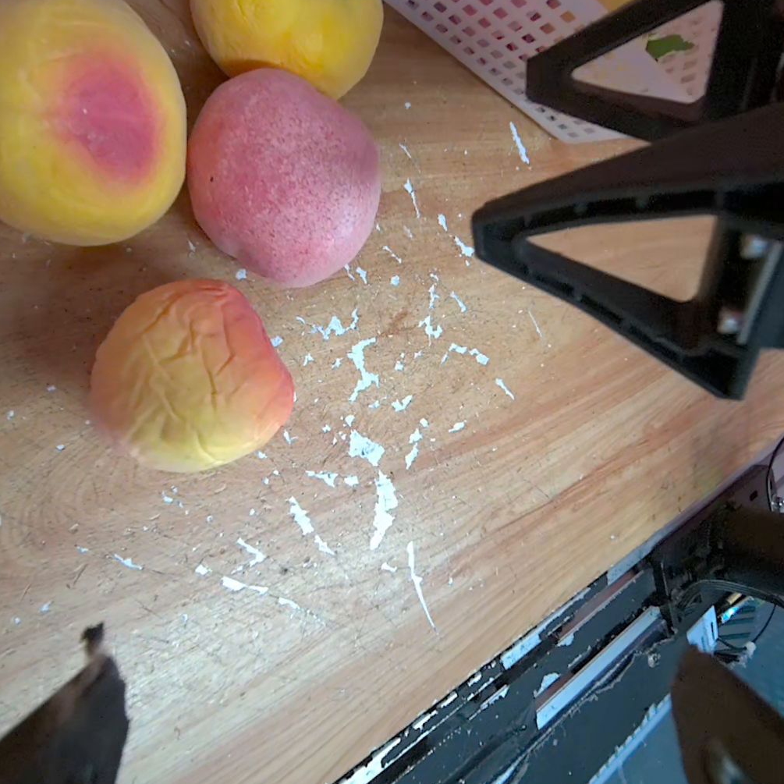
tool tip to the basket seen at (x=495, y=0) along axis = 25.1 centimeters.
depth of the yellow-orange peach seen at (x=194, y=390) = 17.7 centimeters.
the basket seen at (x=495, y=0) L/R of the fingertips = Right.
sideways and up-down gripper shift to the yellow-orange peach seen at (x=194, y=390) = Left by 6.3 centimeters; up by 0.7 centimeters.
